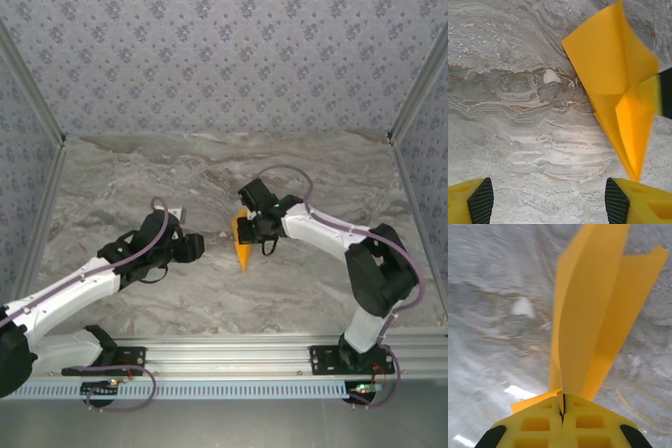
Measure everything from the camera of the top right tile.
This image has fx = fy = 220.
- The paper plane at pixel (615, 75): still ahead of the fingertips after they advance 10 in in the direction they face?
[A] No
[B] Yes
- A
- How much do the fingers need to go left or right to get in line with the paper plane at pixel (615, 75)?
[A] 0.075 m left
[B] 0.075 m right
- B
